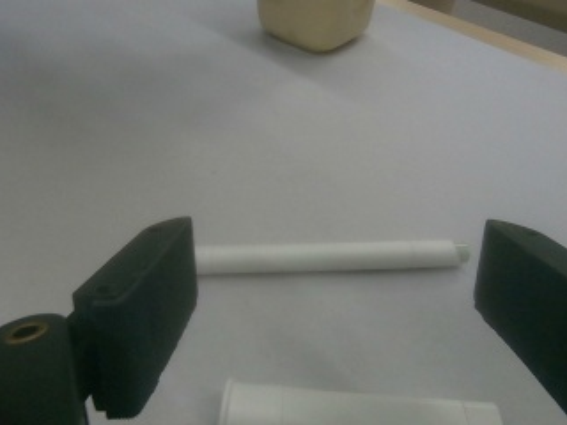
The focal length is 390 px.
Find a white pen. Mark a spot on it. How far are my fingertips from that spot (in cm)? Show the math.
Where the fingertips would meet: at (331, 234), depth ~ 11.2 cm
White pen: at (325, 257), depth ~ 18.1 cm
Forward = object depth - fingertip depth = 18.1 - 11.2 = 6.9 cm
Right of the fingertips ~ 0.3 cm
Down from the fingertips ~ 1.5 cm
Straight-line distance = sqrt(forward**2 + right**2 + down**2) = sqrt(6.9**2 + 0.3**2 + 1.5**2) = 7.1 cm
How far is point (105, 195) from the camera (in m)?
0.203
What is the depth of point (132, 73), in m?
0.286
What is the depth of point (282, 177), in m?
0.222
